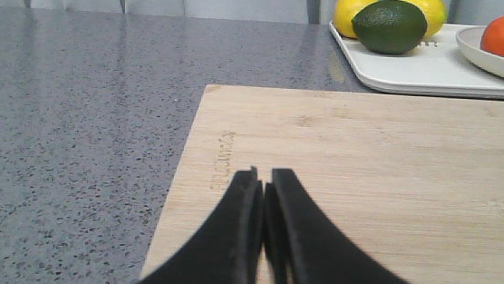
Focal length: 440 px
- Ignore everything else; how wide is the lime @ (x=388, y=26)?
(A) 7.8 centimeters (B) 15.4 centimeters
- A
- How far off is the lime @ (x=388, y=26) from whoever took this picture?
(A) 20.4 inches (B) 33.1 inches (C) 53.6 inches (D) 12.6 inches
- A
